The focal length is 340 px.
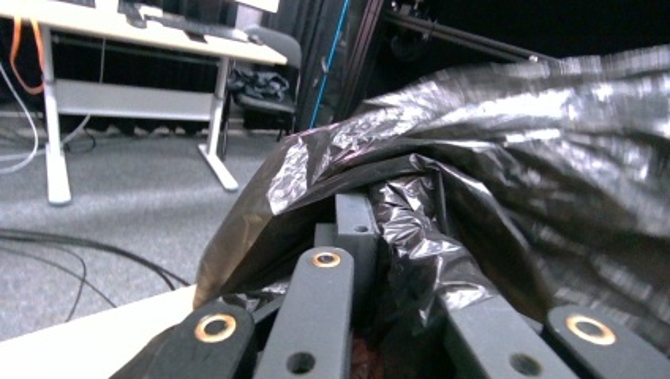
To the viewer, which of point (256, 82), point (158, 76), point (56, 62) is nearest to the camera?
point (56, 62)

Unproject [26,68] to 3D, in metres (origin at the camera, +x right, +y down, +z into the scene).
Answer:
(-1.394, -0.547, 1.538)

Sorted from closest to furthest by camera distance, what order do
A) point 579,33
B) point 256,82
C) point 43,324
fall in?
point 43,324
point 579,33
point 256,82

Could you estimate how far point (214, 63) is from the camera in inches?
80.28

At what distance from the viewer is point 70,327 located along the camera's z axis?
37.6 centimetres

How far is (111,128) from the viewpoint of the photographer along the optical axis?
199.3 cm

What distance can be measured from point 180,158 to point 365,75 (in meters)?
1.220

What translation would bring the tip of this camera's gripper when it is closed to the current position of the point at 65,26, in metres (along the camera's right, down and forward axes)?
(-0.862, -0.520, 0.965)

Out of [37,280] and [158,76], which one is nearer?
[37,280]

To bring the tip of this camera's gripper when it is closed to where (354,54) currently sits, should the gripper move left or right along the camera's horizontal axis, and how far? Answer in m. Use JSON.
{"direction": "right", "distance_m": 0.076}

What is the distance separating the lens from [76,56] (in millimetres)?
1604

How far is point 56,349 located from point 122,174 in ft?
5.266

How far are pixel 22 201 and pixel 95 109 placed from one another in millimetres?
535

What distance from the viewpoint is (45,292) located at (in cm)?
107.8

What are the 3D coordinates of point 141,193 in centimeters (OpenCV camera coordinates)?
(-93.2, 1.8, 164.4)

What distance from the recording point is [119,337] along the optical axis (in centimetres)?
38.4

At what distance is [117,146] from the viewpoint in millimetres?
1949

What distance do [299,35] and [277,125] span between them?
0.720 meters

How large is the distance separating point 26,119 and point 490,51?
2159mm

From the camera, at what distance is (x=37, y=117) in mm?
1658

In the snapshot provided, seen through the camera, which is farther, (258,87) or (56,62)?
(258,87)

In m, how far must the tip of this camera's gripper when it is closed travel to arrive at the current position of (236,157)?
2.263

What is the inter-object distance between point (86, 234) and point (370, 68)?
1.336 meters

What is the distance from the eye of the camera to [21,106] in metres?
1.615

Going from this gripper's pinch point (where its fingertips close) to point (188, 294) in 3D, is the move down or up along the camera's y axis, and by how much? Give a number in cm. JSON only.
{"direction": "down", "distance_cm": 14.0}

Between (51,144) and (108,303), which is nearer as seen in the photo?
(108,303)

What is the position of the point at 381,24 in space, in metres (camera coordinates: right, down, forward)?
(0.190, -0.675, 1.393)
